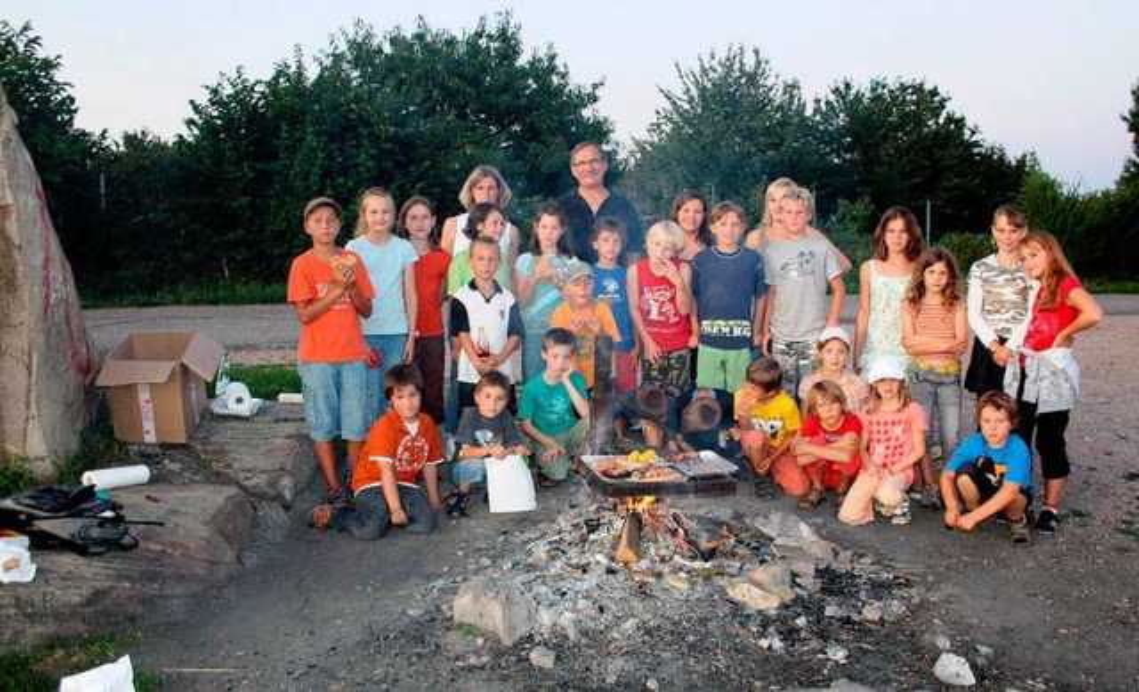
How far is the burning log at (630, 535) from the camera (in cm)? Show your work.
Endpoints: (630, 512), (627, 565)
True span ≈ 27.0 cm
Span in the image = √((630 - 627)² + (565 - 512)²) = 53 px
Focal length ≈ 930 px
Distance from the camera = focal length · true span / span in the image = 930 · 27.0 / 53 = 473.8 cm
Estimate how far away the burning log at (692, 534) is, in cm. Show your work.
Endpoints: (666, 517), (715, 555)
True span ≈ 32.5 cm
Span in the image = √((715 - 666)² + (555 - 517)²) = 62 px
Distance from the camera = focal length · true span / span in the image = 930 · 32.5 / 62 = 487.5 cm
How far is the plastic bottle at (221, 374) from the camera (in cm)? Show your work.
Endpoints: (225, 351), (216, 397)
True span ≈ 35.0 cm
Span in the image = √((225 - 216)² + (397 - 351)²) = 47 px
Distance from the camera = focal length · true span / span in the image = 930 · 35.0 / 47 = 692.6 cm
